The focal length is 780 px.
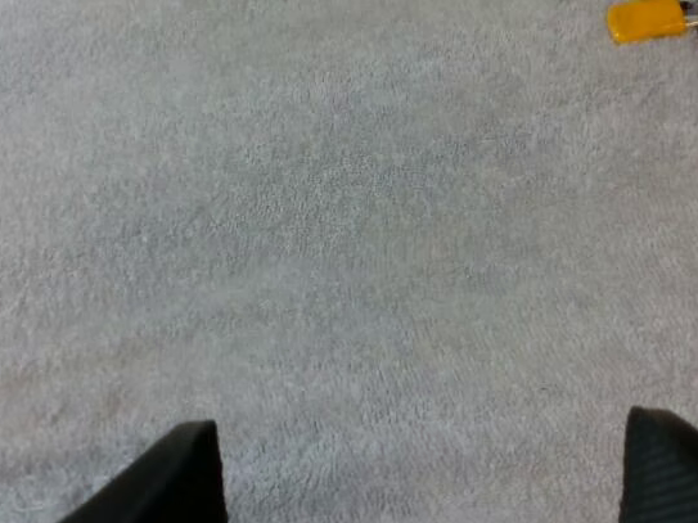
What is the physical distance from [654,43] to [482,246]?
125mm

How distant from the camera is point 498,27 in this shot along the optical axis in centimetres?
36.7

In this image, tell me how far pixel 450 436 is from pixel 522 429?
24mm

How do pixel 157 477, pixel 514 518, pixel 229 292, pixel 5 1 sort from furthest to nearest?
pixel 5 1
pixel 229 292
pixel 514 518
pixel 157 477

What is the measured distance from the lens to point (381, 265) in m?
0.308

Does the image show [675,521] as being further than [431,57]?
No

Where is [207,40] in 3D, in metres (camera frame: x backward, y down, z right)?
(-0.410, -0.113, -0.072)

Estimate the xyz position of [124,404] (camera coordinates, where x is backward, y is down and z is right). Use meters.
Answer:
(-0.300, 0.054, -0.085)

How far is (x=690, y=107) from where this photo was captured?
0.316m

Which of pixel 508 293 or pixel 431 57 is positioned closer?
pixel 508 293

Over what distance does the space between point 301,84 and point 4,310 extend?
0.166 metres

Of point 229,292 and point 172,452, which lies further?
point 229,292

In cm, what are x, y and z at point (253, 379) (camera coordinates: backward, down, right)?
(-29.3, 4.4, -3.6)

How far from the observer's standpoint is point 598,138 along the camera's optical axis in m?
0.318

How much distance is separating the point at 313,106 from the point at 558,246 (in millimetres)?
137

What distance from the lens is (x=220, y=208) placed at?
34.4 cm

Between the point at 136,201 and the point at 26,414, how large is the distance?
0.342ft

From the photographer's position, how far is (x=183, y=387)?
0.298m

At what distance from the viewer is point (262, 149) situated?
35.8 centimetres

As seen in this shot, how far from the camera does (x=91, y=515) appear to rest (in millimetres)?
84

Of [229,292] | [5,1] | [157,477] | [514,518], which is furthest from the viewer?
[5,1]

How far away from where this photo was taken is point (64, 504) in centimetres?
28.2

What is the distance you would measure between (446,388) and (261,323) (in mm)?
79
